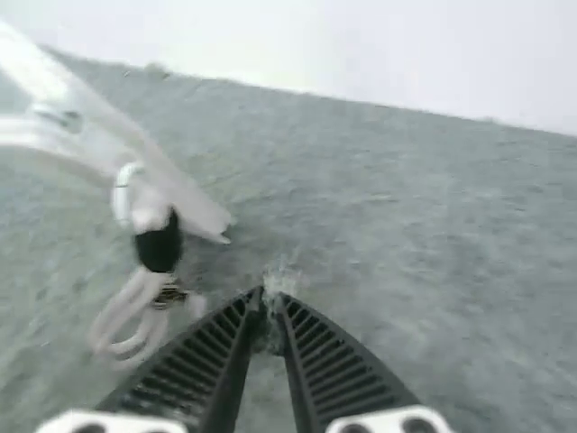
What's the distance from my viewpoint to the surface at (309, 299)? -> 9.7 inches.
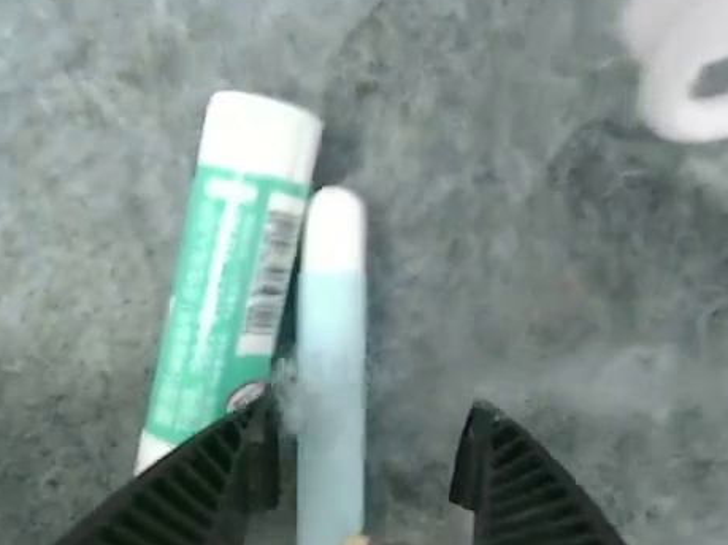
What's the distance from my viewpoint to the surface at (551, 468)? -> 4.3 inches.
